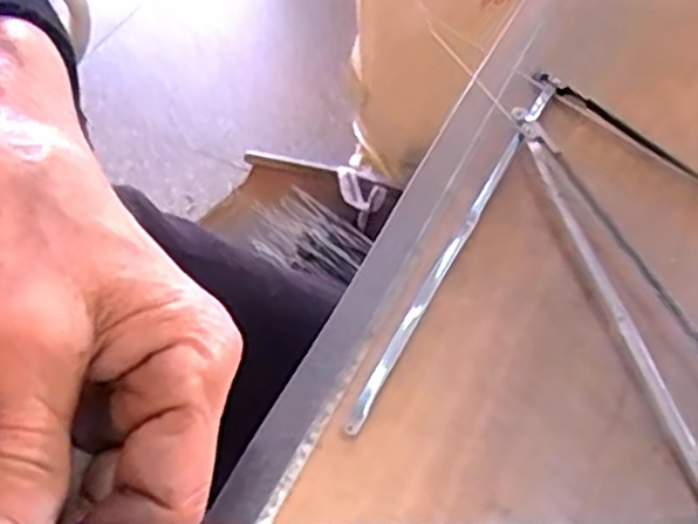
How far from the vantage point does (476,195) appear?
306 mm

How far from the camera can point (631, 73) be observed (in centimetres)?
35.8

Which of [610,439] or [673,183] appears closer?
[610,439]

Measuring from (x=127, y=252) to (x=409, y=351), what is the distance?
98mm

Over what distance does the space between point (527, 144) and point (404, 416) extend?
0.406 ft

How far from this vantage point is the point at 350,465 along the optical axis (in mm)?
241

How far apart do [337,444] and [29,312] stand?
9.8 centimetres

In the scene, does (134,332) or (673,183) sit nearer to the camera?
(134,332)

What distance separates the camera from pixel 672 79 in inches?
14.06

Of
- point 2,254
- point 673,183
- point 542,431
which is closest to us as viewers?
point 2,254

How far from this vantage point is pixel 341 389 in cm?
25.7

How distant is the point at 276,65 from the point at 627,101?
1.181 m

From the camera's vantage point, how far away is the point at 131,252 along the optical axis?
20.8 centimetres

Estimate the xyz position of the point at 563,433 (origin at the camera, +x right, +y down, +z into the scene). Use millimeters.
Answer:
(67, 53, 248)

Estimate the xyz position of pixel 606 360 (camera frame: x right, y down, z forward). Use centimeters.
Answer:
(8.5, 3.3, 26.4)

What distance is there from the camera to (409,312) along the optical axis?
26.6 cm

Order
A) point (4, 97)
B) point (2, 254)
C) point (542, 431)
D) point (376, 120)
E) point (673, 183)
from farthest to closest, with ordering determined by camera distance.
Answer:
point (376, 120) → point (673, 183) → point (542, 431) → point (4, 97) → point (2, 254)

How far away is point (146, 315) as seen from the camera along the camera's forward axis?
0.202m

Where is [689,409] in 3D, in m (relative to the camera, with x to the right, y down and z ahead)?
(0.107, 0.047, 0.249)

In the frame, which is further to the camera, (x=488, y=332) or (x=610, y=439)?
(x=488, y=332)

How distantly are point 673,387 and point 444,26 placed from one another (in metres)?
0.635

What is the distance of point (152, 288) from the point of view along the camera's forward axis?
0.674 ft

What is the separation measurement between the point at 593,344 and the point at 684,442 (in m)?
0.044
